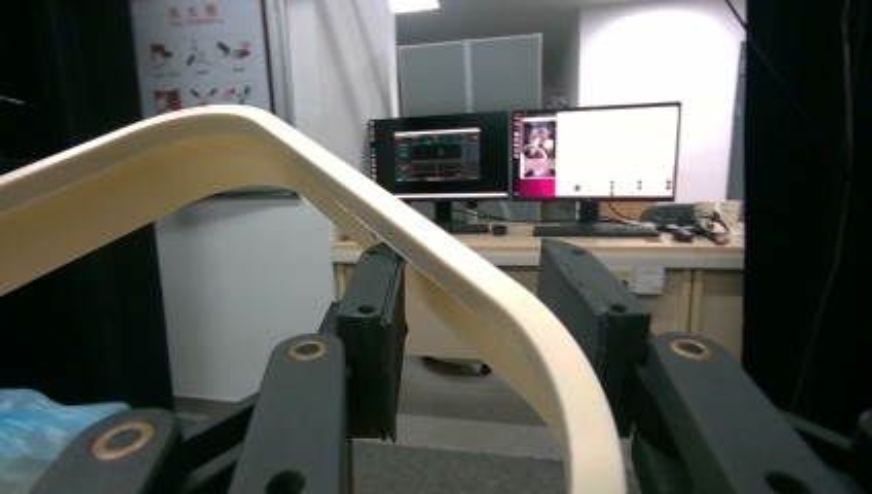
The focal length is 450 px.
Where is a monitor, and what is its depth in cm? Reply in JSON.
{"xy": [595, 153], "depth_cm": 166.3}
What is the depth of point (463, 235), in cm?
168.4
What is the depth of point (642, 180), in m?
1.627
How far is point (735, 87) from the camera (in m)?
3.548
